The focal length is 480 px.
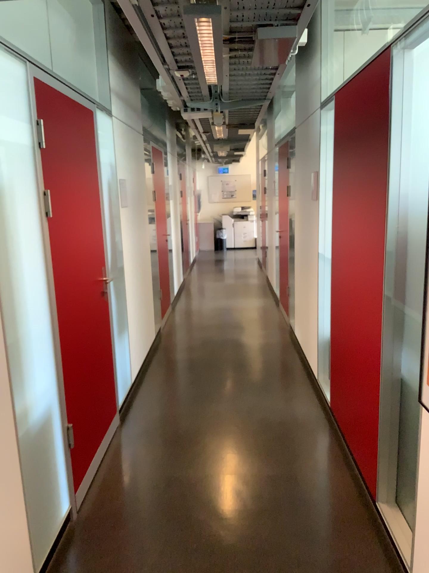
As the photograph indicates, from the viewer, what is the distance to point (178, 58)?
2646 mm

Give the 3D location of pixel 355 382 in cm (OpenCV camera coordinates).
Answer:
(79, 57, 264)

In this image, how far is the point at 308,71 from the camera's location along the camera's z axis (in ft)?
12.8

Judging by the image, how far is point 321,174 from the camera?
346cm

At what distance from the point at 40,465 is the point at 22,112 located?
1440 mm

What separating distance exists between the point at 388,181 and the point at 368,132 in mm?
360

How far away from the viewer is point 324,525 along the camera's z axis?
2277 millimetres

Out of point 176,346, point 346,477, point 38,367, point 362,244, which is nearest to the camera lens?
point 38,367

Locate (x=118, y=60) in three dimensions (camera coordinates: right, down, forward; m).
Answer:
(-0.70, -1.62, 3.53)

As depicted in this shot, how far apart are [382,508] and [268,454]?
80 centimetres

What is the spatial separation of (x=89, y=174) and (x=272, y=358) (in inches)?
99.3

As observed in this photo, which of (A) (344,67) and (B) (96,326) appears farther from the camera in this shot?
(A) (344,67)

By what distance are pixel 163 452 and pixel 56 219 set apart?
1.59 meters

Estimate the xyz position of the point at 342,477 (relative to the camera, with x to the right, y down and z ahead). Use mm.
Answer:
(710, 1086, 2641)

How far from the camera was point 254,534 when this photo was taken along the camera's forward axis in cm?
224

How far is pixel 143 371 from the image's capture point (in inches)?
170

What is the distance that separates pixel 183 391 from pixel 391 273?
2211mm

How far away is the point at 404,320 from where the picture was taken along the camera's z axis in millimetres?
2057

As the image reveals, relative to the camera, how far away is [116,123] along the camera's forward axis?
358 centimetres

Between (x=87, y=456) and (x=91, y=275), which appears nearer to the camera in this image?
(x=87, y=456)

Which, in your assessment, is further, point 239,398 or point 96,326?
point 239,398

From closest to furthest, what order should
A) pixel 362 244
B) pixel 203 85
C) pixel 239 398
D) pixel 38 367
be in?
pixel 38 367 < pixel 362 244 < pixel 203 85 < pixel 239 398

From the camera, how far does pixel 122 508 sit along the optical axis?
2.45 meters
